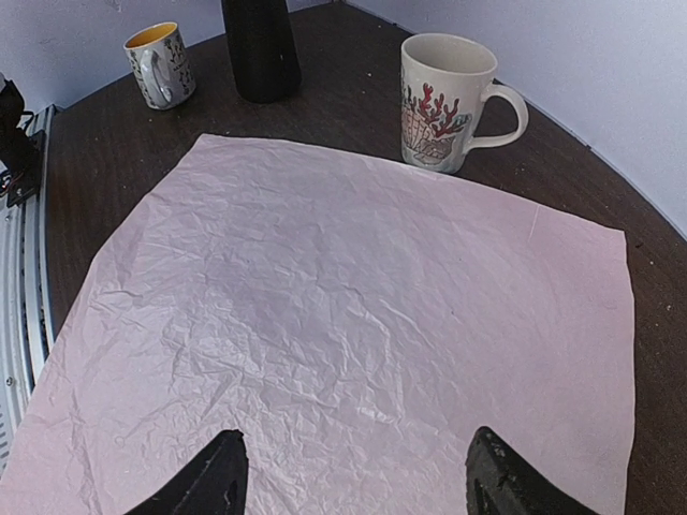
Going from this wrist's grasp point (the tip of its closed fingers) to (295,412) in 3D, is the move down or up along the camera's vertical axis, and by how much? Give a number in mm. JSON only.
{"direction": "down", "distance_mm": 67}

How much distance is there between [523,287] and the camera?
0.317m

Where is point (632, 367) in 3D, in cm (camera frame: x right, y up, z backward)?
(27.2, -10.8, -26.4)

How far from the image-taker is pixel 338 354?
0.287 metres

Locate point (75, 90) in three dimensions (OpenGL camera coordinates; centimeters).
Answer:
(-59.1, 35.5, -57.7)

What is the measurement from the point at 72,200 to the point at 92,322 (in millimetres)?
218

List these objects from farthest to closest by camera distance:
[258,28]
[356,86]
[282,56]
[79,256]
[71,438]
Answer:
[356,86], [282,56], [258,28], [79,256], [71,438]

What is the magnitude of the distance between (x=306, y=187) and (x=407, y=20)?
1.672 ft

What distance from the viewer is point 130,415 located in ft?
0.825

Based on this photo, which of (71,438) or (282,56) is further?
(282,56)

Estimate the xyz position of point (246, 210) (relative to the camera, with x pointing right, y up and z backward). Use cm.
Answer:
(-10.7, 4.6, -36.7)

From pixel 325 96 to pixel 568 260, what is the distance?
383mm

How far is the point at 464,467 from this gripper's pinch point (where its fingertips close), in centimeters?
19.6

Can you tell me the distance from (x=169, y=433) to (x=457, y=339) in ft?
0.830

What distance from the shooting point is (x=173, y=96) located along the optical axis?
471mm

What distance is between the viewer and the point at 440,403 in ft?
0.861

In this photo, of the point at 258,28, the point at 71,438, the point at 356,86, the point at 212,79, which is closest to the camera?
the point at 71,438

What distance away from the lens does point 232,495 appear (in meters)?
0.080

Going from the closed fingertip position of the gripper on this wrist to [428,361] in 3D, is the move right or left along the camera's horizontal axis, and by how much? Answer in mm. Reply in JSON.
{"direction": "right", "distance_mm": 63}

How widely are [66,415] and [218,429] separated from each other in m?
0.161

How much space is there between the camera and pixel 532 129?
45.0 cm

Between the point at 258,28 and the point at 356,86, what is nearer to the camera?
the point at 258,28

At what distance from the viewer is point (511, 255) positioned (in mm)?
336

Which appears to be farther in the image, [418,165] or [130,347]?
[418,165]

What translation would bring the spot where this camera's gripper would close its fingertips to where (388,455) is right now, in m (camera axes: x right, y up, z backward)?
(0.027, -0.095, -0.150)

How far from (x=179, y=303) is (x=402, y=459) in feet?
0.762

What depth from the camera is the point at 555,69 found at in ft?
1.439
